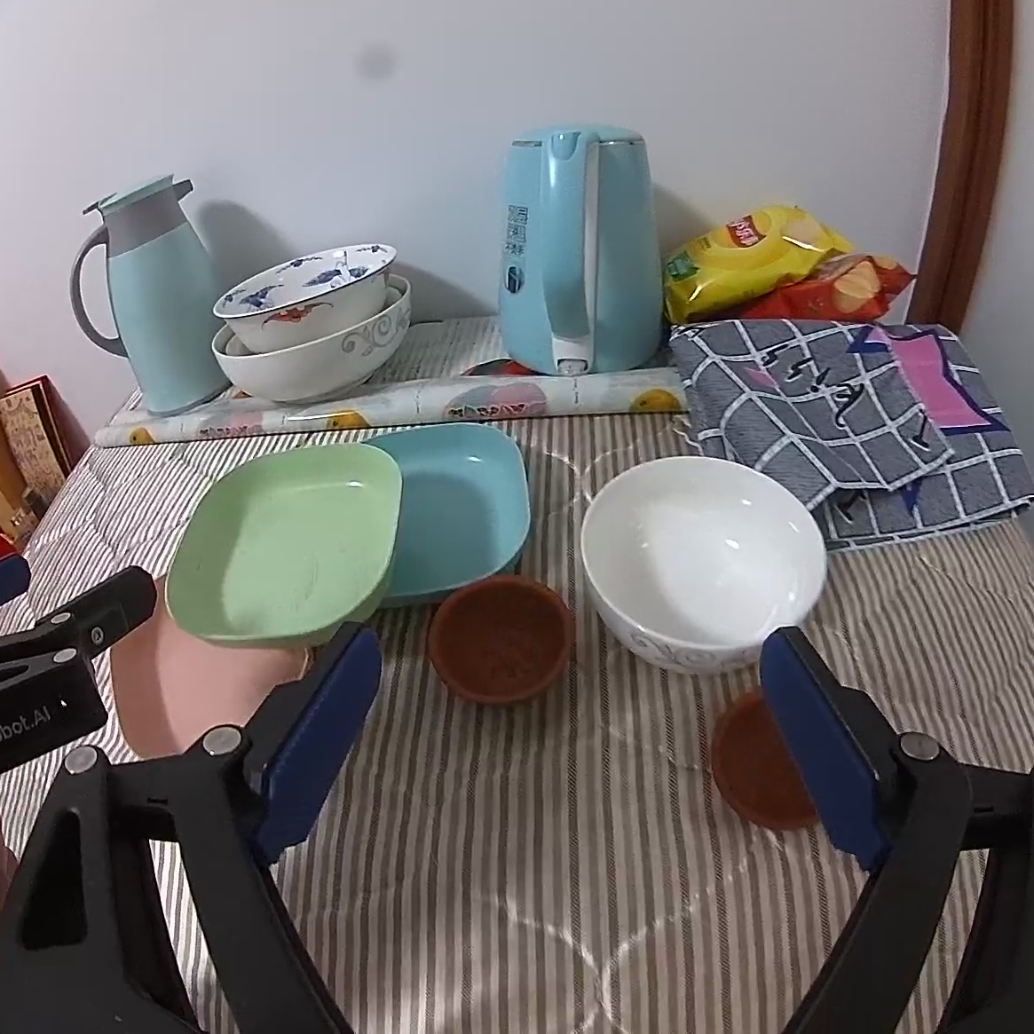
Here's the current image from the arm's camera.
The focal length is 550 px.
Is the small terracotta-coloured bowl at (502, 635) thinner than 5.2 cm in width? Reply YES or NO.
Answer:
NO
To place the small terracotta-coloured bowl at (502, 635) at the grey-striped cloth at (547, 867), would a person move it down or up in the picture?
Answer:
Down
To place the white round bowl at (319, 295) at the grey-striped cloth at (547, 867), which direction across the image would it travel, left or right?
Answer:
Right
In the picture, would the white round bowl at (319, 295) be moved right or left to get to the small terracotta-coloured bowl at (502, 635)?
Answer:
Right
